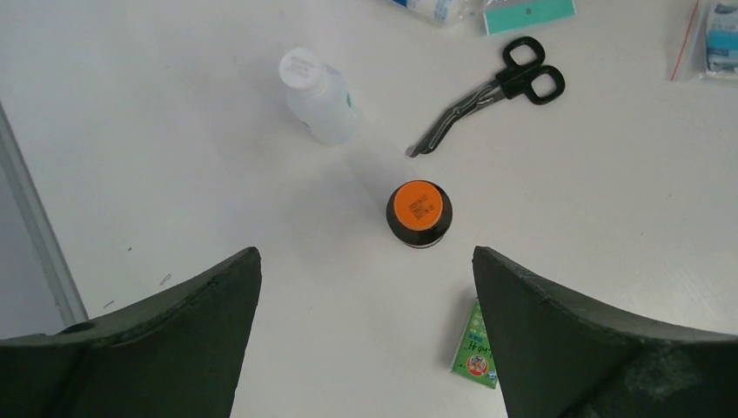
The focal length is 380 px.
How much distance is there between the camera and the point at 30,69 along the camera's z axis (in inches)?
15.39

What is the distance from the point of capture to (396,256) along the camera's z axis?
314 mm

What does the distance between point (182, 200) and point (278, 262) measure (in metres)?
0.111

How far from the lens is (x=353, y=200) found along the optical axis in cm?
32.5

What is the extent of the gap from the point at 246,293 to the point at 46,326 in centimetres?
35.2

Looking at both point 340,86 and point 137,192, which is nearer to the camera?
point 340,86

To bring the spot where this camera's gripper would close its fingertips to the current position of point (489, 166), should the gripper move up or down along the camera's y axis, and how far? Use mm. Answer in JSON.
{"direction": "up", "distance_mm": 55}

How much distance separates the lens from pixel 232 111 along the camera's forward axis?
1.158 feet

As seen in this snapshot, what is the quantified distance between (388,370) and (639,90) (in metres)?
0.308

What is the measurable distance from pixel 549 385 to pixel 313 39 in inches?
13.66

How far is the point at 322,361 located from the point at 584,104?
0.305 metres

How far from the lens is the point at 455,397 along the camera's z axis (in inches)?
11.54

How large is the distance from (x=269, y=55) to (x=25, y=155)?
0.271 meters

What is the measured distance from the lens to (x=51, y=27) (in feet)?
1.293

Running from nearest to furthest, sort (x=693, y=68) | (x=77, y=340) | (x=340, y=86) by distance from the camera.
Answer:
1. (x=77, y=340)
2. (x=340, y=86)
3. (x=693, y=68)

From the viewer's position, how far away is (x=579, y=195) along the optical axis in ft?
0.987

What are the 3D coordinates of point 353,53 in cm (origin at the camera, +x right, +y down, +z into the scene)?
(-1.7, -14.5, 34.4)

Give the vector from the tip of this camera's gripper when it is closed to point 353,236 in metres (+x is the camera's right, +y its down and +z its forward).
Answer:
(-0.014, 0.004, 0.172)

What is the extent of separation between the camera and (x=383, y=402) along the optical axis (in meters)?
0.300

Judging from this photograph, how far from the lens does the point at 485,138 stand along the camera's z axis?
1.041ft

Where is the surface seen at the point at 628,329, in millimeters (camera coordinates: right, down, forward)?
(47, 22, 68)

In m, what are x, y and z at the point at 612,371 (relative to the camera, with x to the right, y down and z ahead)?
(0.041, 0.027, 0.064)

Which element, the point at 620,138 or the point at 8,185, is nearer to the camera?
the point at 620,138

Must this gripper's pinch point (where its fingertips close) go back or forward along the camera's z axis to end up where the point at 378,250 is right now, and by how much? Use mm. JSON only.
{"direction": "forward", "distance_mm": 167}

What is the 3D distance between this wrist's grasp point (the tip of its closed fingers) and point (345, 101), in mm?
168

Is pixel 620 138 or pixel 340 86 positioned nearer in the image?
pixel 340 86

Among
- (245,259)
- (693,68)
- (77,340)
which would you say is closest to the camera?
(77,340)
